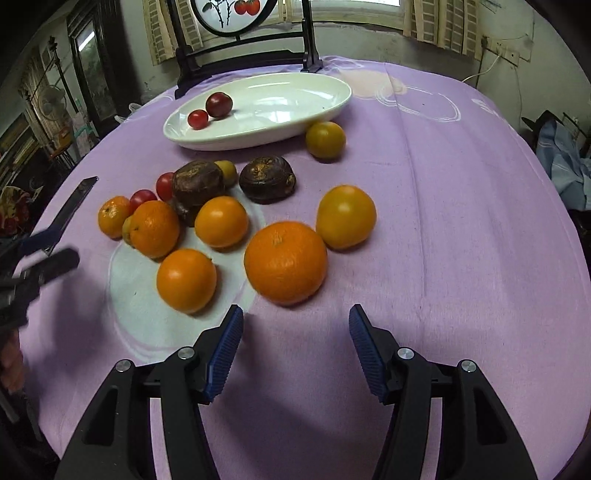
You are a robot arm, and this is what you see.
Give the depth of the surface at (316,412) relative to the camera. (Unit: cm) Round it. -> 10 cm
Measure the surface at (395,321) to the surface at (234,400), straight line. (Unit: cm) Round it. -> 10 cm
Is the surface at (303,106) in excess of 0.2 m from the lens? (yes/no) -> Yes
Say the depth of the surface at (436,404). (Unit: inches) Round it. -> 3 in
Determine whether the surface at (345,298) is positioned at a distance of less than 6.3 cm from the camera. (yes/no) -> No
